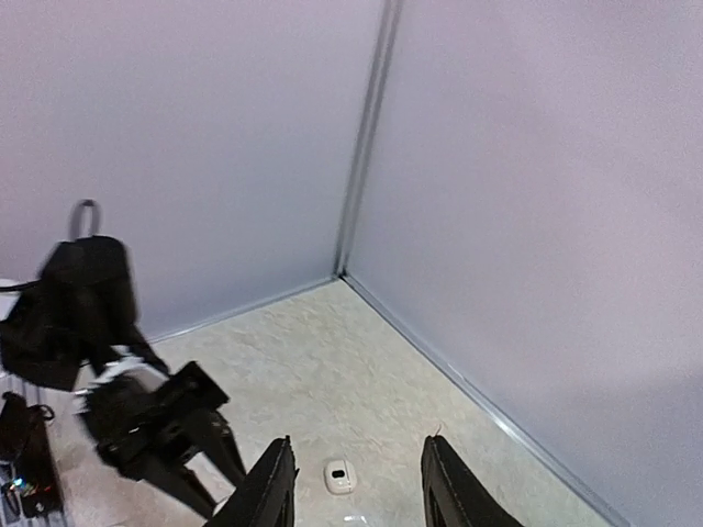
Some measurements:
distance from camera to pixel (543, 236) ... 529 mm.
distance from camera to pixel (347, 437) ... 569 mm.
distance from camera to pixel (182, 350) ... 644 mm.
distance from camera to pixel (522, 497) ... 501 mm.
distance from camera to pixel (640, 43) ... 327 mm.
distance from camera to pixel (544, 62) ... 445 mm.
